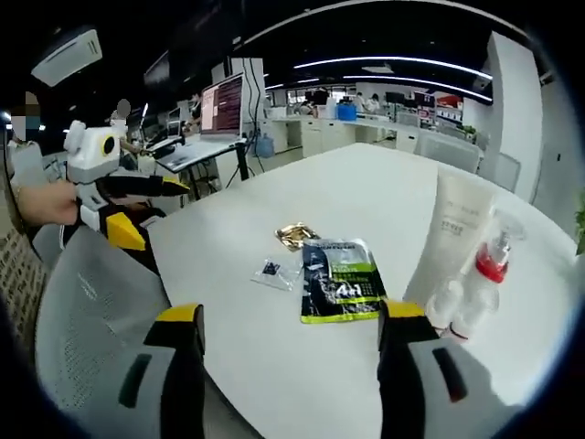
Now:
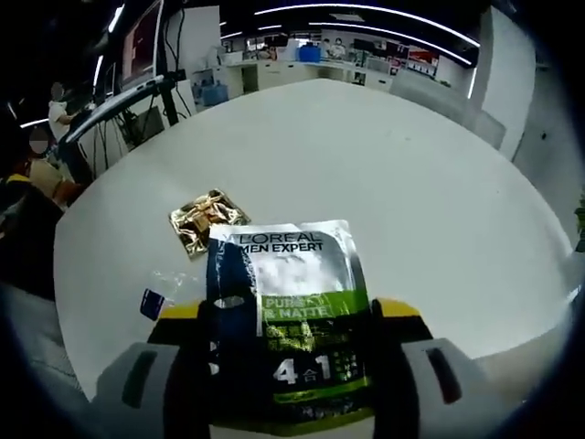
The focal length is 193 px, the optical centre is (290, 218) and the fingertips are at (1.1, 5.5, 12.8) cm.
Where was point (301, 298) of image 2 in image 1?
[346, 265]
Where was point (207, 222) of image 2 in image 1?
[299, 237]
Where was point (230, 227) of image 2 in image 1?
[312, 239]
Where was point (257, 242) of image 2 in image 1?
[325, 245]
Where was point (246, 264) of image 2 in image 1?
[322, 253]
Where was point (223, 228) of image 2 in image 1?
[309, 240]
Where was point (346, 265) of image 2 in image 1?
[366, 254]
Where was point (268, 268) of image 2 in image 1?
[331, 255]
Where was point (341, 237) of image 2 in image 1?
[363, 244]
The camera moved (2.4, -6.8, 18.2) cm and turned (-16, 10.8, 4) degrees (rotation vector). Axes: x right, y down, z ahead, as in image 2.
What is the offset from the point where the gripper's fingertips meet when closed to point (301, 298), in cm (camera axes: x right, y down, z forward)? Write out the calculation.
Same point in image 1: (346, 265)
Lens distortion: small
Corrected for the turn = (346, 265) rotated by (16, -10.8, -4) degrees = (308, 207)
Disparity in y = 207 - 298 = -91 px
Pixels from centre = 207 - 218 = -11 px
Depth = (focal length · move down - pixels from centre · move ahead) / disparity = (193 · (-6.8) - (-11) · 18.2) / (-91) = (-1312.4 - (-200.2)) / (-91) = -1112.2 / (-91) = 12.2 cm
Right of the camera ≈ 0.7 cm
Down from the camera ≈ 5.4 cm
From the fingertips = (right, down, depth) - fingertips = (0.7, 5.4, 12.2) - (1.1, 5.5, 12.8) = (-0.4, -0.1, -0.6) cm
Would closing now pinch that exact spot? yes
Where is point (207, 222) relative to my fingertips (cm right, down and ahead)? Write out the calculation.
Same point in image 1: (299, 237)
Lens distortion: too large to triangulate
Depth by eye ≈ 16.7 cm
Right of the camera ≈ -7.8 cm
Down from the camera ≈ 0.3 cm
From the fingertips = (right, down, depth) - fingertips = (-7.8, 0.3, 16.7) - (1.1, 5.5, 12.8) = (-8.9, -5.2, 3.9) cm
Would closing now pinch that exact spot? no
